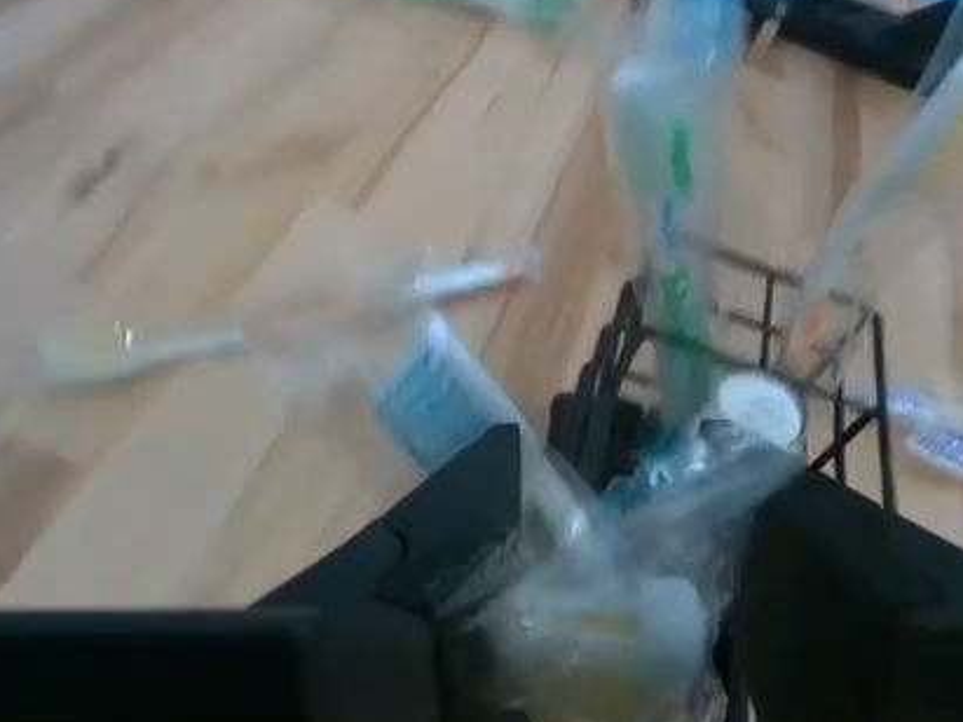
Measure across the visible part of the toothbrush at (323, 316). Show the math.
True size ≈ 17.5 cm
Opposite edges: (41, 364), (508, 285)
Apparent size = √((508 - 41)² + (364 - 285)²) = 474 px
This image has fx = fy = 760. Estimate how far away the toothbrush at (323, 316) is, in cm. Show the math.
Distance from the camera = focal length × true size / apparent size = 760 × 17.5 / 474 = 28.1 cm
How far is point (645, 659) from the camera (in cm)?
8.3
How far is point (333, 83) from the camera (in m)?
0.390
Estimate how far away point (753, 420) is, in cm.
18.7
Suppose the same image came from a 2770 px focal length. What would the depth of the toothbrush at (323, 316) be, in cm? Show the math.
Distance from the camera = focal length × true size / apparent size = 2770 × 17.5 / 474 = 102.3 cm
